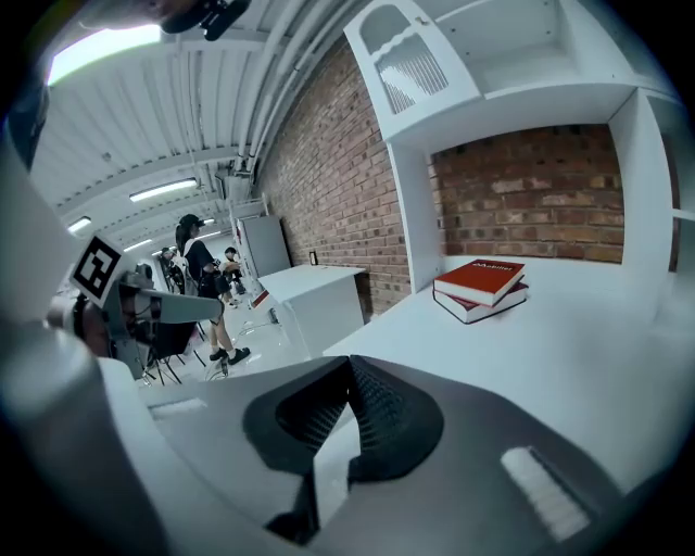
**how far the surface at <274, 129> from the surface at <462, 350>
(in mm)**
2704 mm

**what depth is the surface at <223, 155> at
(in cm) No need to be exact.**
186 cm

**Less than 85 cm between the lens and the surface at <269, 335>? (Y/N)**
N

